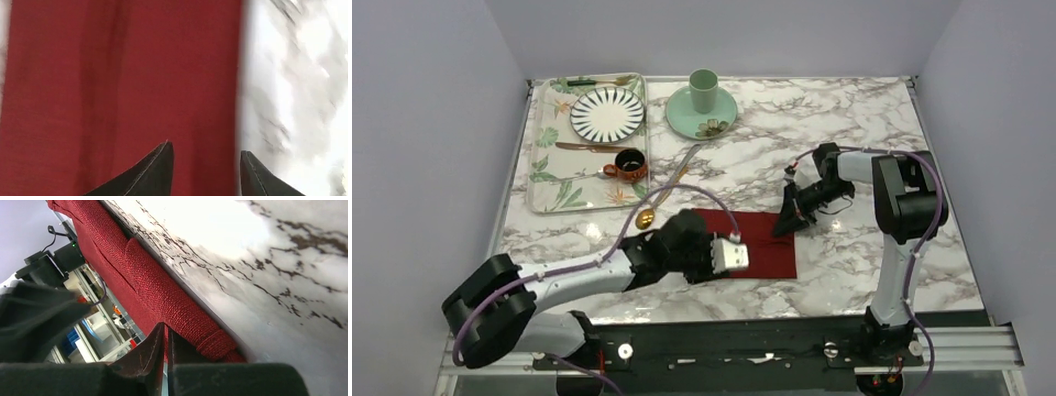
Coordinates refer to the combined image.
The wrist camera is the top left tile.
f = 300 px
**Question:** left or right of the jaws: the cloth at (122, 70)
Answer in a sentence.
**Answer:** For alignment with the cloth at (122, 70), the direction of travel is left.

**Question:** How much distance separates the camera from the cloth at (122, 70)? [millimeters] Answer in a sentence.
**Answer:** Looking through the camera, the cloth at (122, 70) is about 195 mm away.

